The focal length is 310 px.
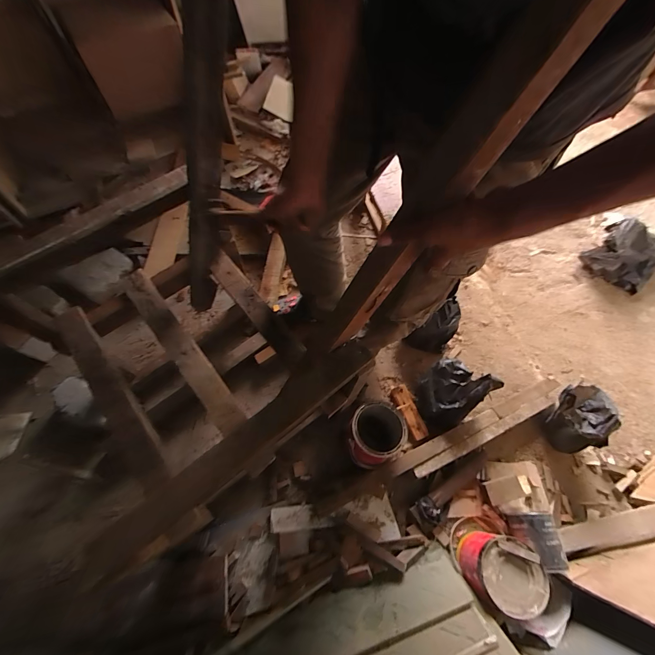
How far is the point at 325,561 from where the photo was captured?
81.5cm

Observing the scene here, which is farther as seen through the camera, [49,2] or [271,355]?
[49,2]

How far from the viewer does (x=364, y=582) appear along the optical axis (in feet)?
2.701

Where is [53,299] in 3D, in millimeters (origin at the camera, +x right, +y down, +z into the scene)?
(-926, -94, 1060)

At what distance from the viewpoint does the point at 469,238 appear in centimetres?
30.4

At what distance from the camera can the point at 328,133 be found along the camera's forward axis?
0.444 metres

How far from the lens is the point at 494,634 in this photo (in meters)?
0.650

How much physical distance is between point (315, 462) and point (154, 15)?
6.396 feet

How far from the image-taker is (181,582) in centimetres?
75.7

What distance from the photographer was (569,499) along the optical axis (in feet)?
3.005

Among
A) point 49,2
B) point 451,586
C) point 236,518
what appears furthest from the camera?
point 49,2

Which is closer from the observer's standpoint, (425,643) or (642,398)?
(425,643)

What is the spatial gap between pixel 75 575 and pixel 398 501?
89.5cm

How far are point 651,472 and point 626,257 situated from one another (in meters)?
0.808

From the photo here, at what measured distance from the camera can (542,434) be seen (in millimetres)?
995

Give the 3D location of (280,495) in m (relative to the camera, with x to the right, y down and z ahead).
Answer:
(-0.138, 0.495, 0.908)

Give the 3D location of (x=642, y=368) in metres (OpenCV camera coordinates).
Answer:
(1.155, 0.153, 1.141)

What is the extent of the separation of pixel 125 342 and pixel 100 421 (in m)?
0.281

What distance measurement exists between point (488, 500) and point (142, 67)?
7.061 feet

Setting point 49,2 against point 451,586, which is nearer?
point 451,586

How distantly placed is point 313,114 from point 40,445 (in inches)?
46.66

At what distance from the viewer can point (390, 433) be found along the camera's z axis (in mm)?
923

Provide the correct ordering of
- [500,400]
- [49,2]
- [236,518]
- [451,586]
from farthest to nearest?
[49,2] → [500,400] → [236,518] → [451,586]
